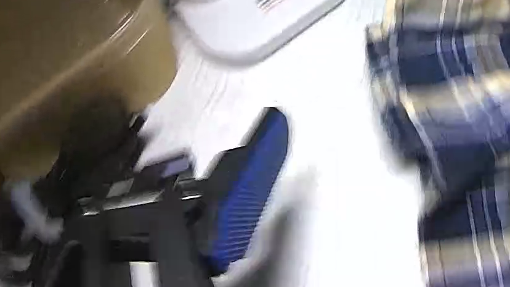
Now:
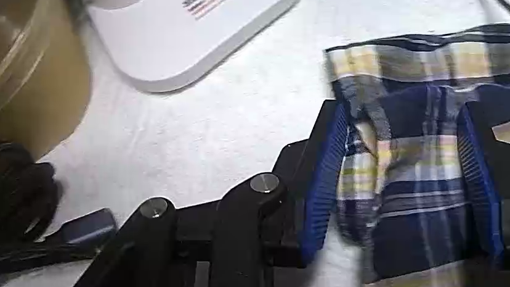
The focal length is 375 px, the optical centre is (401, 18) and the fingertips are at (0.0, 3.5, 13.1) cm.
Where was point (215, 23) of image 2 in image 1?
[281, 15]
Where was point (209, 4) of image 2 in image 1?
[275, 1]
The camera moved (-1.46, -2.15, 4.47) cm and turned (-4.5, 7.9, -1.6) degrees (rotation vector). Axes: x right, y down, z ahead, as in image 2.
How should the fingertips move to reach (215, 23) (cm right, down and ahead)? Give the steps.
Same point in image 1: (281, 15)
Lens distortion: noticeable, but triangulation still works here
Without the rotation = (281, 15) rotated by (4.5, -7.9, 1.6) degrees = (221, -20)
Shift in y = -20 - 23 = -43 px
Pixels from centre = -20 - 18 = -38 px
Depth = (focal length · move down - pixels from centre · move ahead) / shift = (375 · (-2.15) - (-38) · 4.47) / (-43) = (-806.25 - (-169.86)) / (-43) = -636.39 / (-43) = 14.8 cm
Right of the camera ≈ -8.0 cm
Down from the camera ≈ 0.2 cm
From the fingertips = (right, down, depth) - fingertips = (-8.0, 0.2, 14.8) - (0.0, 3.5, 13.1) = (-8.0, -3.3, 1.7) cm
Would the fingertips close on that exact spot? no
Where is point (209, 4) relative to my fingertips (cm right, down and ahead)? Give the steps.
Same point in image 1: (275, 1)
Lens distortion: noticeable, but triangulation still works here
Without the rotation = (275, 1) rotated by (4.5, -7.9, 1.6) degrees = (214, -35)
Shift in y = -35 - 4 = -39 px
Pixels from centre = -35 - 18 = -53 px
Depth = (focal length · move down - pixels from centre · move ahead) / shift = (375 · (-2.15) - (-53) · 4.47) / (-39) = (-806.25 - (-236.91)) / (-39) = -569.34 / (-39) = 14.6 cm
Right of the camera ≈ -8.2 cm
Down from the camera ≈ -0.6 cm
From the fingertips = (right, down, depth) - fingertips = (-8.2, -0.6, 14.6) - (0.0, 3.5, 13.1) = (-8.2, -4.1, 1.5) cm
Would the fingertips close on that exact spot? no
